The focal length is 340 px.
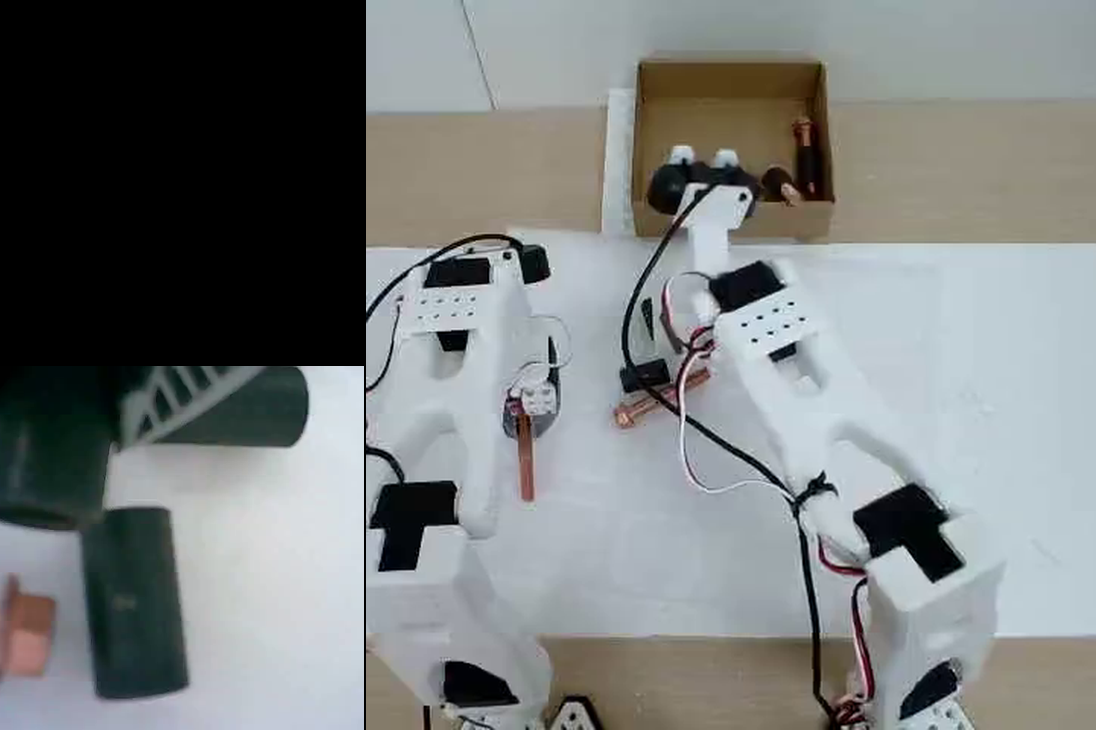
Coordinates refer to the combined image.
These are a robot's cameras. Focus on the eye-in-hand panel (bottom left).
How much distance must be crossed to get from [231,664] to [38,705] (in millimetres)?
126

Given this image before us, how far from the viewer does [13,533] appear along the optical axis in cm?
21.6

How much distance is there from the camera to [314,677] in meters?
0.17

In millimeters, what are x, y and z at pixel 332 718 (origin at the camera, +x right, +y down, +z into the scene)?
(77, 87, 174)

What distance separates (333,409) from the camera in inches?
6.39

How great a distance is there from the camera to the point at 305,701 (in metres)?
0.18

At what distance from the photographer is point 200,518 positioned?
18.4cm

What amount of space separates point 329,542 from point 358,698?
7.9 centimetres

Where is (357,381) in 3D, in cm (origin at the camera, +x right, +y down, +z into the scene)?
(8.3, -7.9, 15.8)

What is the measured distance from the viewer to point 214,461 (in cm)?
18.0

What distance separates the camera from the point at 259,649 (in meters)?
0.18

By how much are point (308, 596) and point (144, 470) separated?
4.32 inches

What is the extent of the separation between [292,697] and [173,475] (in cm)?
13.3

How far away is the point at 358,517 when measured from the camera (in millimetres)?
163

